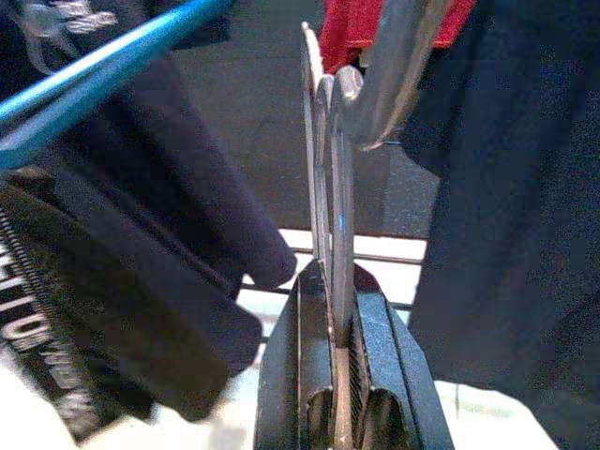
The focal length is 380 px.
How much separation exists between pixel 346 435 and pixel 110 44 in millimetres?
205

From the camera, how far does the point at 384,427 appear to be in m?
0.067

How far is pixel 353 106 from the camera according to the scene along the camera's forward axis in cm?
6.2

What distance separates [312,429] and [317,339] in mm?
15

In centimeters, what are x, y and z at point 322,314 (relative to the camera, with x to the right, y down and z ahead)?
(0.5, 1.9, 7.7)

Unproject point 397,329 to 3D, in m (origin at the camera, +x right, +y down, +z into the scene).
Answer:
(0.019, 0.022, 0.075)

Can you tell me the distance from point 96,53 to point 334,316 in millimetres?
185

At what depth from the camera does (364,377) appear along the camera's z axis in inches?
2.69

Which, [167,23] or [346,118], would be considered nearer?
[346,118]

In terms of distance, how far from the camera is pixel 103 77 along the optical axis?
0.617 feet

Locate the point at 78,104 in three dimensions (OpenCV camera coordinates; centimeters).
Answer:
(-10.9, -5.6, 18.5)

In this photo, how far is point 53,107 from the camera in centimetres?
18.0

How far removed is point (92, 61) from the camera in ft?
0.609

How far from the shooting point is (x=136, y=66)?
198 millimetres

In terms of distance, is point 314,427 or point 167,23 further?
point 167,23

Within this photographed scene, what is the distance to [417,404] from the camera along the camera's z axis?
0.063 m

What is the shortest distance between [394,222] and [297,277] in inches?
37.38

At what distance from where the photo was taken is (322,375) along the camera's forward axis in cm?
6.7

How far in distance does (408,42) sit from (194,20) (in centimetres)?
18.4
